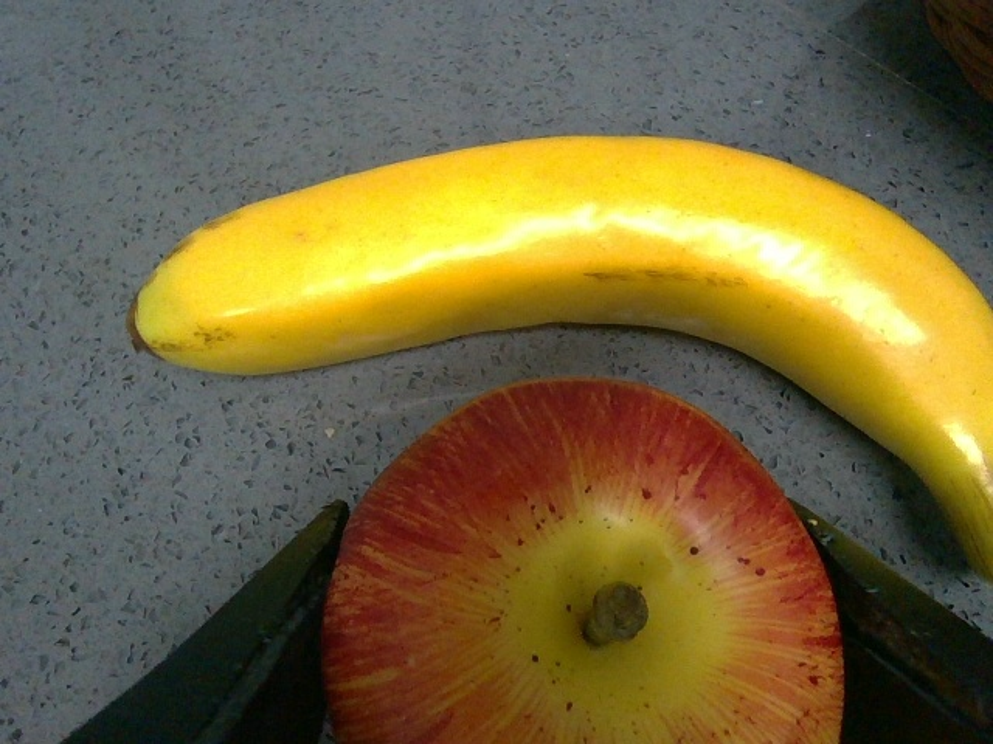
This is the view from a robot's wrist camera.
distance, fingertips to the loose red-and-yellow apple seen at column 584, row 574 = 0.033 metres.
